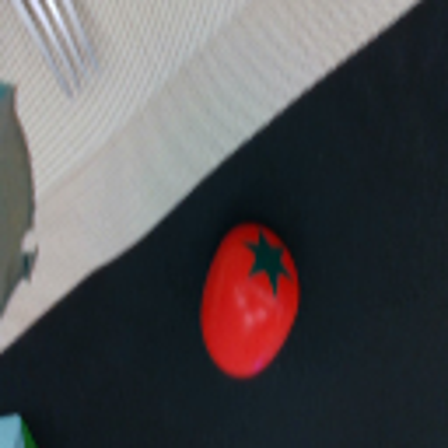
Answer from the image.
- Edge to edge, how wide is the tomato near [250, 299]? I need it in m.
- 0.048 meters.
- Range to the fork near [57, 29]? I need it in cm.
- 17.0 centimeters.
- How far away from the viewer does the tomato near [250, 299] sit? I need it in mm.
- 203 millimeters.
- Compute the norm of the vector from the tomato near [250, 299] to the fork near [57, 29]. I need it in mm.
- 120 millimeters.
